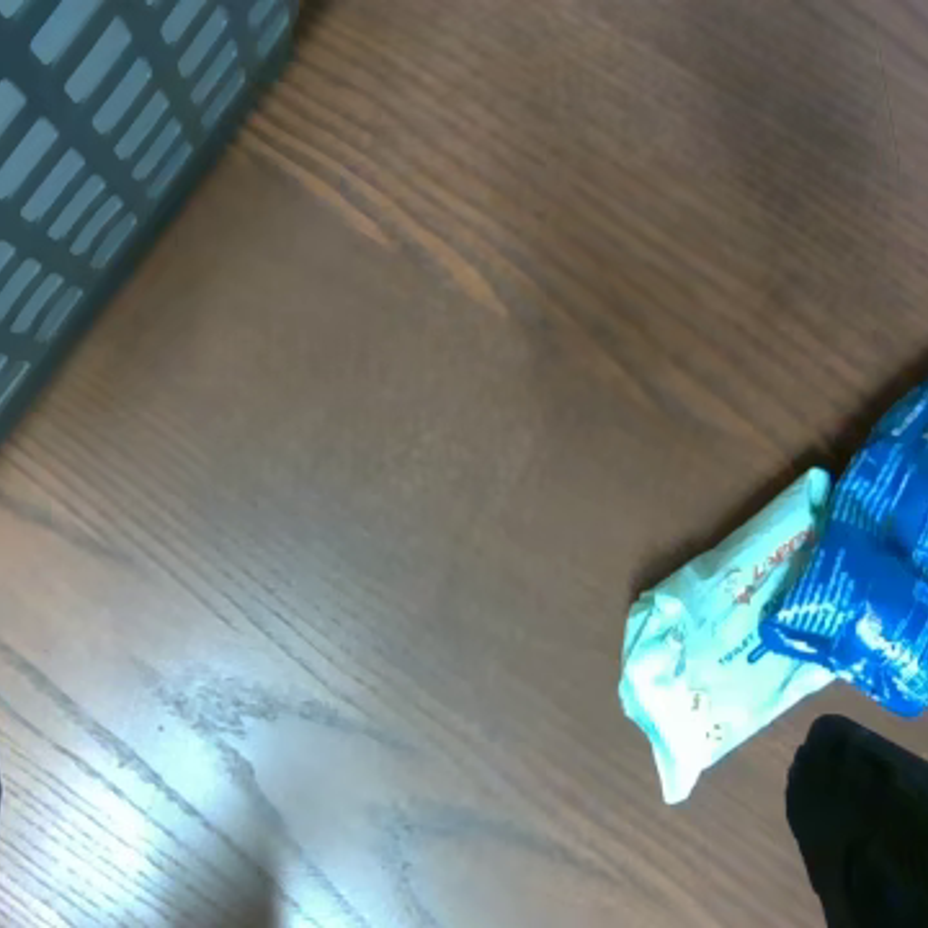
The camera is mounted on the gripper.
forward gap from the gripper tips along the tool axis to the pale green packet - 7.2 in.
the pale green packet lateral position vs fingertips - Right: 4.9 in.
